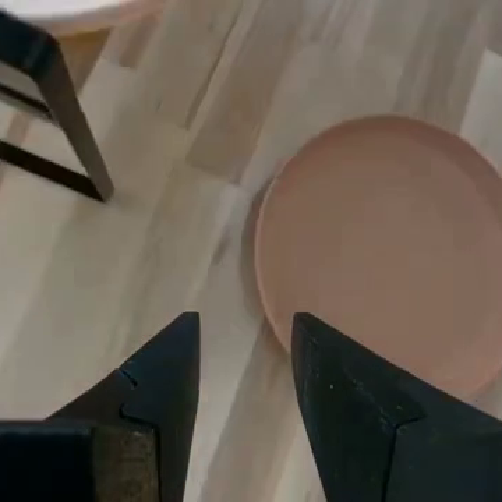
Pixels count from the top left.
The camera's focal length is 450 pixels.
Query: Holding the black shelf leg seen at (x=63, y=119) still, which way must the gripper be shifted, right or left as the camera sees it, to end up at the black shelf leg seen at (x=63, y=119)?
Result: left
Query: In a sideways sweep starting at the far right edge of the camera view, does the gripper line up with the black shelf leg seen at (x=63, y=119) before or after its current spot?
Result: after
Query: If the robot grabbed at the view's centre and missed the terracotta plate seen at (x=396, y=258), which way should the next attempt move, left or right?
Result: right
